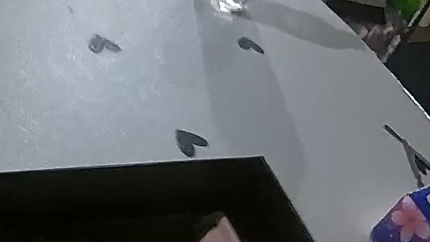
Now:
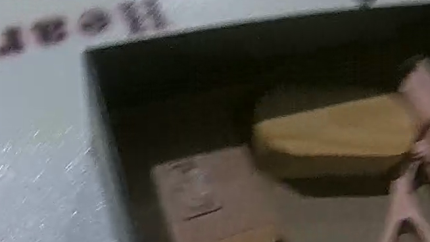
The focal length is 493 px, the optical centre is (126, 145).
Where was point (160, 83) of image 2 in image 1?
out of view
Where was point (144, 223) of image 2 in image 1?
out of view
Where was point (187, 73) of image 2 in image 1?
out of view
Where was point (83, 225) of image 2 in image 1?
out of view
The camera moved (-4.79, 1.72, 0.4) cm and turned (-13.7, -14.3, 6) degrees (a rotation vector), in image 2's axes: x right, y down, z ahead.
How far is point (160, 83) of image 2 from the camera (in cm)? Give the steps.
Match in image 1: out of view, so can't triangulate
Depth by eye ≈ 21.2 cm
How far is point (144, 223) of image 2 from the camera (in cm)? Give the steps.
Match in image 1: out of view, so can't triangulate
Depth by eye ≈ 20.1 cm
